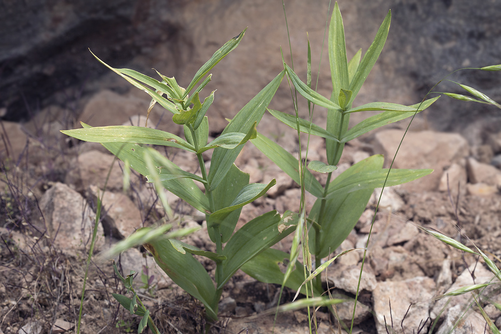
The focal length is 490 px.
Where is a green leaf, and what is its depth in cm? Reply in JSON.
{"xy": [129, 136], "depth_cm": 41.3}
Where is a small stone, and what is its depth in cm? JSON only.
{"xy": [453, 180], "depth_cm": 68.5}
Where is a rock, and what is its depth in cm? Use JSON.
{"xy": [421, 153], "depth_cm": 71.7}
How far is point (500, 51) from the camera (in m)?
0.745
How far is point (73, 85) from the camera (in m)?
0.809
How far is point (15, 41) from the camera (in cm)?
74.7
